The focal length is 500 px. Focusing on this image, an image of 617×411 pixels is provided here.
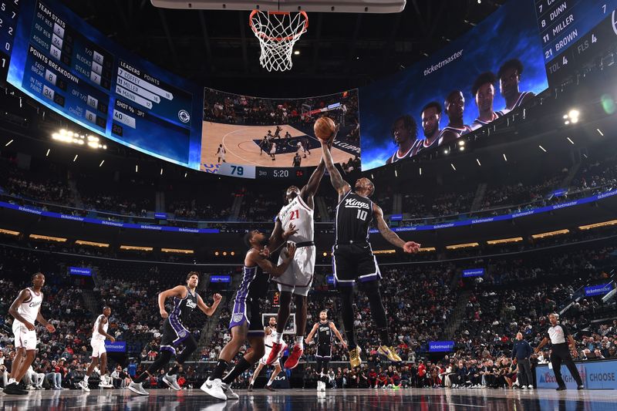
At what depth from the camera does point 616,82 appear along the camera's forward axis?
82.7ft

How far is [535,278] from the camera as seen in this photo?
29.7 meters

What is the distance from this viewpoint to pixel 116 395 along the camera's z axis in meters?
9.76

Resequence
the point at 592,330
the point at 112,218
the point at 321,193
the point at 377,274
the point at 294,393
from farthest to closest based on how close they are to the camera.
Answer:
the point at 321,193 → the point at 112,218 → the point at 592,330 → the point at 294,393 → the point at 377,274

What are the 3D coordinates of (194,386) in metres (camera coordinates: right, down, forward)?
(-4.87, 7.75, 21.45)

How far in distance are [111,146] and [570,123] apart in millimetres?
28491

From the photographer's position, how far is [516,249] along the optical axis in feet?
107

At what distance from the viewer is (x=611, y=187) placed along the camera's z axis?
27359mm

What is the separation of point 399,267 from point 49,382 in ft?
78.7

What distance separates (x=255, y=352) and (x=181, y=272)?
2815 centimetres

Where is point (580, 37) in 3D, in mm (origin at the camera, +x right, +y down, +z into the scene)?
(11496, -7109, 21203)

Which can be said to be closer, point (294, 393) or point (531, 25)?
point (294, 393)

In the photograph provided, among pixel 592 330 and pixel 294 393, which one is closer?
pixel 294 393

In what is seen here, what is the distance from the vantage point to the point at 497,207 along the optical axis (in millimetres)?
33031

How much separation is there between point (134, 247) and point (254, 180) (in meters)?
9.71

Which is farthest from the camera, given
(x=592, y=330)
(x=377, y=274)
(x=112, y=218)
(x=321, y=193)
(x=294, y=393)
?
(x=321, y=193)

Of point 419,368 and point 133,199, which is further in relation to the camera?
point 133,199

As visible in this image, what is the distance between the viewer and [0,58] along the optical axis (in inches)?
850

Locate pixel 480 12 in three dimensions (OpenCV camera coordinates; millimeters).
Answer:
(10125, -11325, 29453)

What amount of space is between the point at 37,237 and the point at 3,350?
16.4 meters

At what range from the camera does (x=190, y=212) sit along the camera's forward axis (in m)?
36.6

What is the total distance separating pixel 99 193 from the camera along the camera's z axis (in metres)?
36.0

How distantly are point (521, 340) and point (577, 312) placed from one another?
11.6 meters
